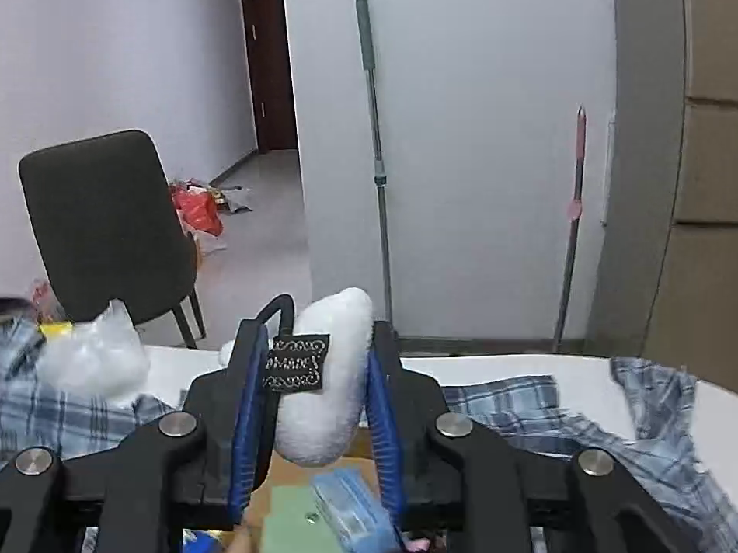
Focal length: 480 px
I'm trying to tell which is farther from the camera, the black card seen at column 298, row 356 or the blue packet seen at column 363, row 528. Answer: blue packet
